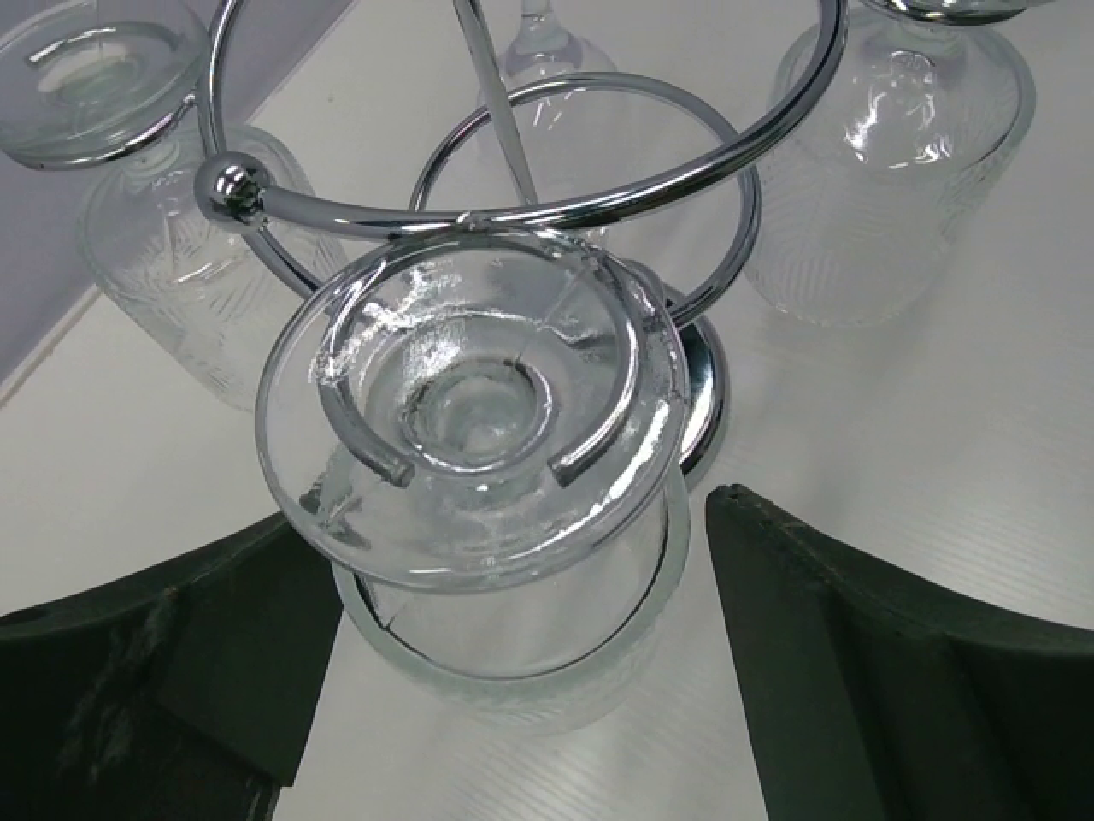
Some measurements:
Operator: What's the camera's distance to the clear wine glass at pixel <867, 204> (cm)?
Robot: 18.6 cm.
